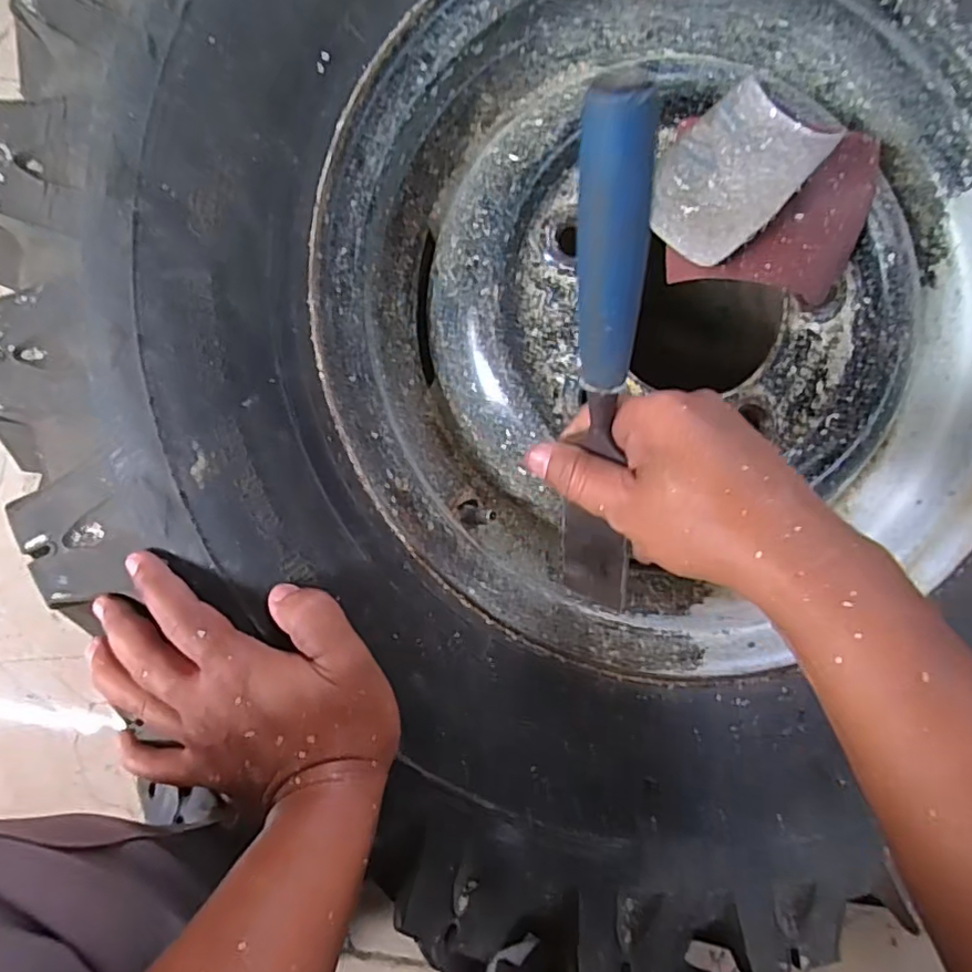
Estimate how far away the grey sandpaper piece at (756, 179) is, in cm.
36.5
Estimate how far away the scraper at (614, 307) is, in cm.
27.1
